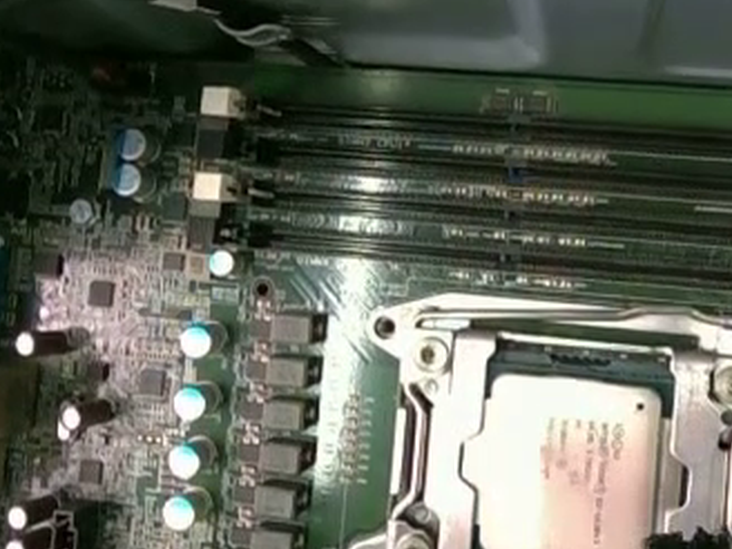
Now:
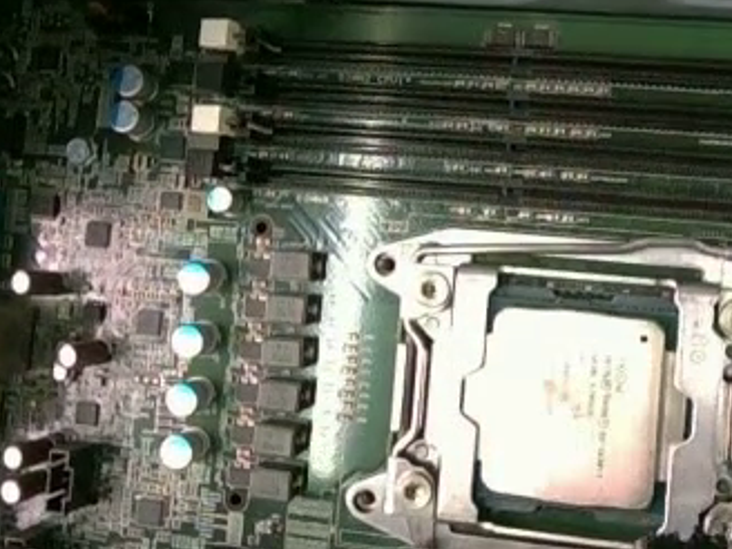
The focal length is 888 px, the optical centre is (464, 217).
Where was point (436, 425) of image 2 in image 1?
[435, 488]
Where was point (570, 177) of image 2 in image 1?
[567, 243]
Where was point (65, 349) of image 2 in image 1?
[69, 410]
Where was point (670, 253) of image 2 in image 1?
[667, 320]
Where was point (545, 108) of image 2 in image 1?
[543, 175]
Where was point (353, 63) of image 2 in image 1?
[353, 128]
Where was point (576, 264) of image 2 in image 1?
[574, 330]
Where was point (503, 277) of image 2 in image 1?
[501, 343]
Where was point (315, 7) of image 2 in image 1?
[316, 70]
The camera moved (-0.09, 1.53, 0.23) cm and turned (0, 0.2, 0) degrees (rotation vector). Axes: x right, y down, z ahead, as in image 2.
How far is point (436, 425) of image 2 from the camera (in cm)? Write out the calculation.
Same point in image 1: (435, 488)
Lens distortion: small
Without the rotation = (435, 488) rotated by (0, -0.2, 0) degrees = (432, 488)
Shift in y = 488 - 425 = 63 px
Pixels from centre = 488 - 217 = 271 px
Depth = (focal length * move down - pixels from centre * move ahead) / shift = (888 * 1.53 - 271 * 0.23) / 63 = (1358.64 - 62.33) / 63 = 1296.31 / 63 = 20.6 cm
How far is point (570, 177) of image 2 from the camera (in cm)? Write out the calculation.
Same point in image 1: (567, 243)
Lens distortion: small
Without the rotation = (567, 243) rotated by (0, -0.2, 0) degrees = (564, 243)
Shift in y = 243 - 177 = 66 px
Pixels from centre = 243 - 217 = 26 px
Depth = (focal length * move down - pixels from centre * move ahead) / shift = (888 * 1.53 - 26 * 0.23) / 66 = (1358.64 - 5.98) / 66 = 1352.66 / 66 = 20.5 cm
